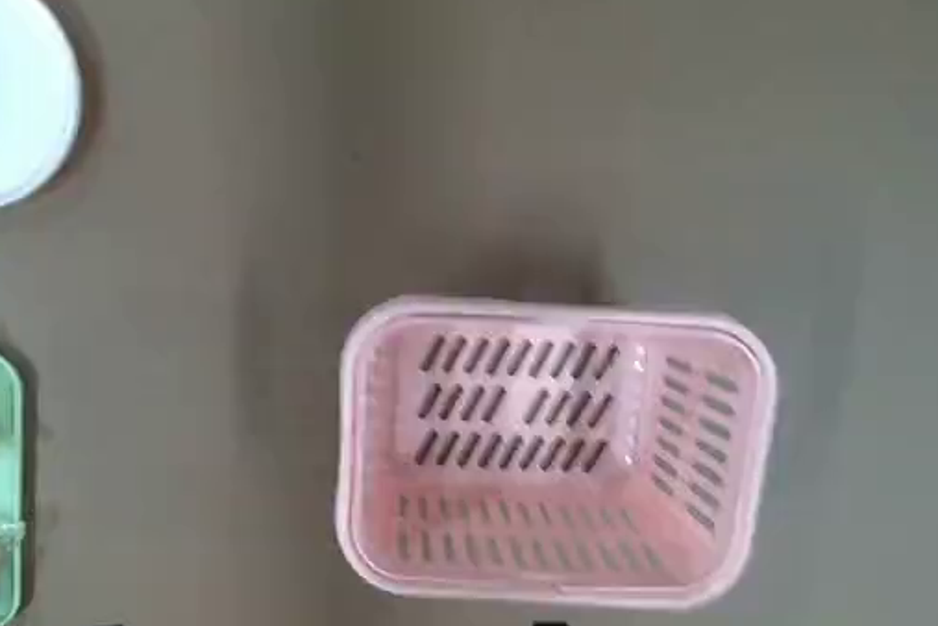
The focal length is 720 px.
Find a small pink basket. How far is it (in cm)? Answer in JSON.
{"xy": [544, 454], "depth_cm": 62.1}
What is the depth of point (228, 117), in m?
0.573
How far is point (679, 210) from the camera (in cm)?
57.3
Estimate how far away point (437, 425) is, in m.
0.618
